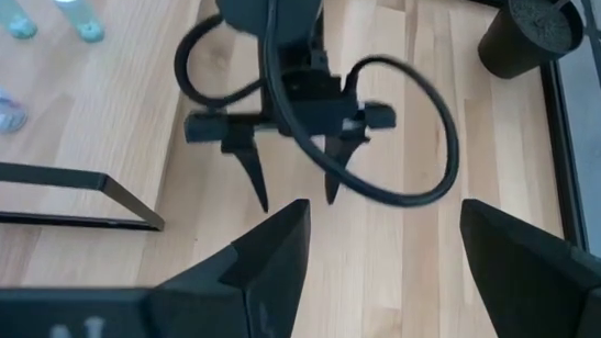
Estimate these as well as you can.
- What distance along the pointing axis separates the jaws from the bottle at (11,115)?
- 20.7 centimetres
- Estimate how far the bottle at (11,115) sits to the left or right of the gripper tips.
- left 31.2 centimetres
